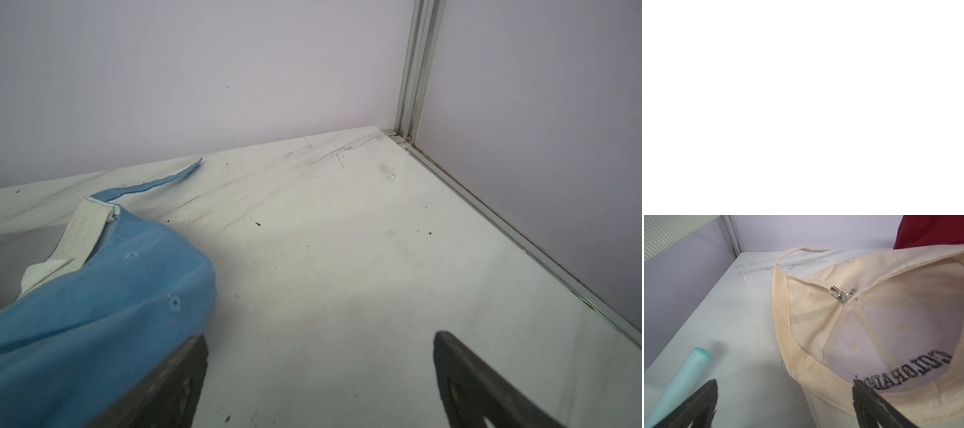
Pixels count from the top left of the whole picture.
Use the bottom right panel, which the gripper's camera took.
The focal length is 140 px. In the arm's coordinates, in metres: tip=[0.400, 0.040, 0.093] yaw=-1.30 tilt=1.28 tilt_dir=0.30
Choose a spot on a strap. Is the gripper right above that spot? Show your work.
Strap: at (803, 249)
Where the gripper would land: (794, 413)
Offset right in the image ≈ 0.045 m
Offset up in the image ≈ 0.361 m
Image right, in the arm's axes = (cos(yaw), sin(yaw)) = (cos(-1.30), sin(-1.30)) = (0.267, -0.964)
Image up, in the arm's axes = (-sin(yaw), cos(yaw)) = (0.964, 0.267)
Move = offset right * image right + offset up * image up = 0.045 * (0.267, -0.964) + 0.361 * (0.964, 0.267) = (0.360, 0.053) m
New position = tip + move = (0.400, 0.040) + (0.360, 0.053) = (0.760, 0.093) m
Length of the move = sqrt(0.360^2 + 0.053^2) = 0.364 m
Lined up (within 0.02 m)? 0.364 >= 0.02, so no
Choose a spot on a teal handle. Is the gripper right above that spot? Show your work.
Teal handle: at (680, 380)
Where the gripper would land: (794, 413)
Offset right in the image ≈ -0.120 m
Offset up in the image ≈ 0.024 m
Image right, in the arm's axes = (cos(yaw), sin(yaw)) = (cos(-1.30), sin(-1.30)) = (0.267, -0.964)
Image up, in the arm's axes = (-sin(yaw), cos(yaw)) = (0.964, 0.267)
Move = offset right * image right + offset up * image up = -0.120 * (0.267, -0.964) + 0.024 * (0.964, 0.267) = (-0.009, 0.122) m
New position = tip + move = (0.400, 0.040) + (-0.009, 0.122) = (0.391, 0.162) m
Length of the move = sqrt((-0.009)^2 + 0.122^2) = 0.122 m
Lined up (within 0.02 m)? 0.122 >= 0.02, so no
